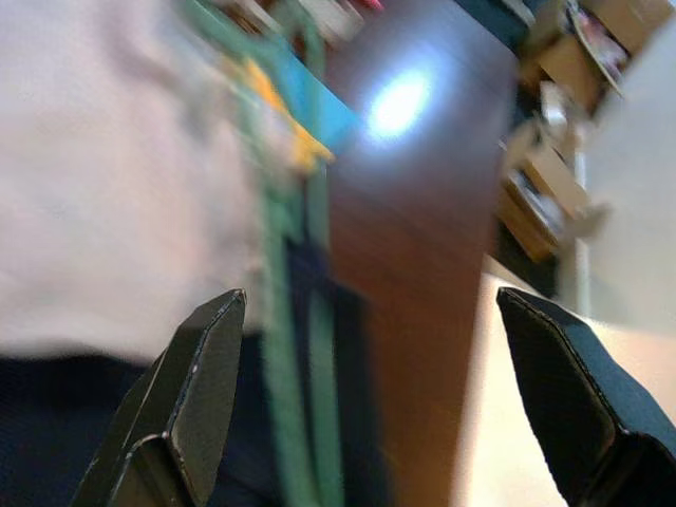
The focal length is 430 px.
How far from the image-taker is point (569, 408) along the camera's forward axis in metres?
0.077

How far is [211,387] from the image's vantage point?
0.273 feet

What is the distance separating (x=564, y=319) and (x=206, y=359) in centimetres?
7.2

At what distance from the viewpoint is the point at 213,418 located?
0.273ft

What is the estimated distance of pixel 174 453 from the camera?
0.068 m

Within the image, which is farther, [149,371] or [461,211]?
[461,211]

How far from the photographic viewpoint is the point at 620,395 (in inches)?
2.79

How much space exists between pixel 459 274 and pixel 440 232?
0.030m

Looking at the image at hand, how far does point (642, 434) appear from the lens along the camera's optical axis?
0.065m

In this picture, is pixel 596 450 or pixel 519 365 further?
pixel 519 365

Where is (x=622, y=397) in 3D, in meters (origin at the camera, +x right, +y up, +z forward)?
(0.047, -0.025, 0.071)

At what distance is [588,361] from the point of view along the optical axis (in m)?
0.077

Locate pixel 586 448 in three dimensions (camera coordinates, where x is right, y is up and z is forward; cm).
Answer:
(4.2, -3.4, 7.3)

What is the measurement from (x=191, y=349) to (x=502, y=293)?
7.7 centimetres

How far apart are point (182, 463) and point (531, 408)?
0.071 meters

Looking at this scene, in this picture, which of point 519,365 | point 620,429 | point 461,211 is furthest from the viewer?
point 461,211

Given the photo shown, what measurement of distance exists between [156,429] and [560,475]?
73mm

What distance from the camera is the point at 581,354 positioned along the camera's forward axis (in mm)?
78

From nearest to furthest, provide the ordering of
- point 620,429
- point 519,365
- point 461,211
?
point 620,429
point 519,365
point 461,211

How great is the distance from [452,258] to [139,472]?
9.64 inches

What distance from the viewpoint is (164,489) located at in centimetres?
6.9

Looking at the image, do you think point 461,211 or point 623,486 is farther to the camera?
point 461,211

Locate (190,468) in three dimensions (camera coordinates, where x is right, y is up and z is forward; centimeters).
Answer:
(-2.5, -3.8, 7.3)
